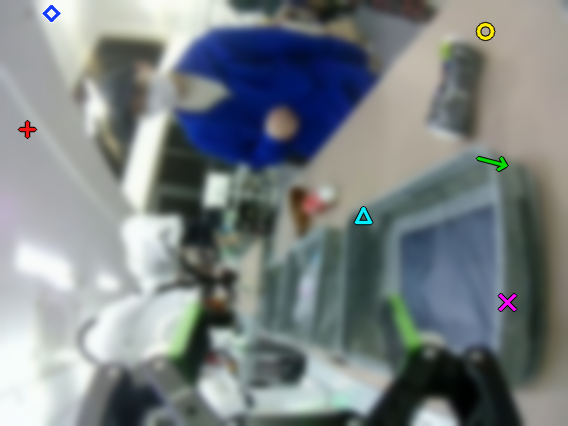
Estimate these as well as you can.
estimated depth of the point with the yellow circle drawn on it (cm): 31.6
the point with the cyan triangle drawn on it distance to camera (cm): 46.7
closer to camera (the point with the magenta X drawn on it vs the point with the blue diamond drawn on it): point with the magenta X drawn on it
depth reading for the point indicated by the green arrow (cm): 24.1
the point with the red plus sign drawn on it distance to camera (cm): 177.4
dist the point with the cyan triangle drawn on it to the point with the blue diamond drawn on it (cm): 387.0
